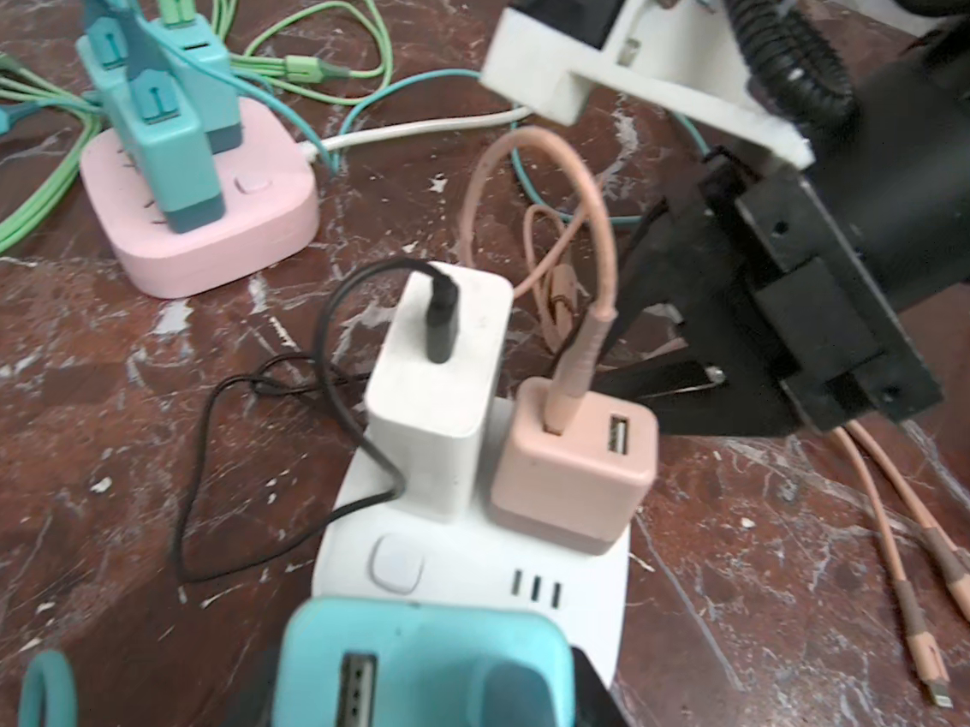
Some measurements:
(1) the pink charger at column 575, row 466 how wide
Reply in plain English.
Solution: I'd put it at 39 mm.
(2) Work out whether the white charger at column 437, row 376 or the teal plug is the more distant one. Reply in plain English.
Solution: Looks like the white charger.
